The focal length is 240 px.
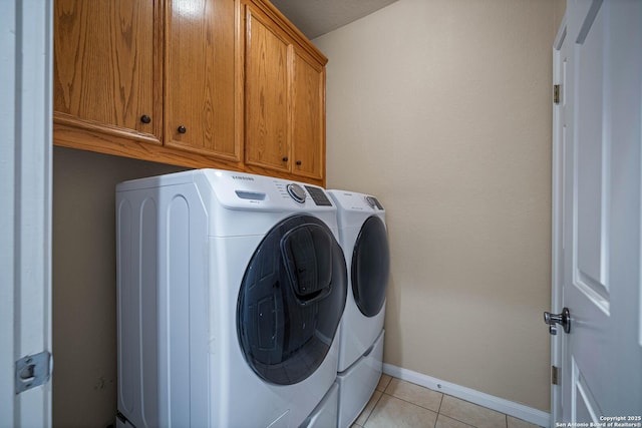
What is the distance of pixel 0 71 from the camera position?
1.21ft

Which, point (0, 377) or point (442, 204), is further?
point (442, 204)

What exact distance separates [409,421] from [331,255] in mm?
1124

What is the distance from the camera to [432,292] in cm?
161

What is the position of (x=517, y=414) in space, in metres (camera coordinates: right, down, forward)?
(1.09, 1.12, 1.36)

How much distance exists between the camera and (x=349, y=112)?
1.91 metres

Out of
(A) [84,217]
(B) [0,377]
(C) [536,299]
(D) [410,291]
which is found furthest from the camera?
(D) [410,291]

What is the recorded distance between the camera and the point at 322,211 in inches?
39.4

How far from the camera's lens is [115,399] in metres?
1.13

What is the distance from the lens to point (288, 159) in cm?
157

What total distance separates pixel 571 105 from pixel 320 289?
3.22 ft

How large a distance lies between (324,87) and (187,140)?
51.7 inches

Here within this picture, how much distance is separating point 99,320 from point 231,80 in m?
1.25

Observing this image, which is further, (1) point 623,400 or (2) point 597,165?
(2) point 597,165

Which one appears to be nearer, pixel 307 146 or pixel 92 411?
pixel 92 411

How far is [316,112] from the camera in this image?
1.86 meters

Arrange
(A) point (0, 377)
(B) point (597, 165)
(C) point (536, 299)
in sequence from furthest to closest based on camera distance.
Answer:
(C) point (536, 299) → (B) point (597, 165) → (A) point (0, 377)

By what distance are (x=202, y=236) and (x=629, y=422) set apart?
3.02 ft

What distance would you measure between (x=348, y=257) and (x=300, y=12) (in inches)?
69.4

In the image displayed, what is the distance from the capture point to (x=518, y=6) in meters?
1.34

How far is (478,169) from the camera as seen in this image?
1476 mm

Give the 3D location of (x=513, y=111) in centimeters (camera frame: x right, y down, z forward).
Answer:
(108, -58, 138)

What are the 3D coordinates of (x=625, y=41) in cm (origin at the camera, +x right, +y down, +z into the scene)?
(53, -30, 42)
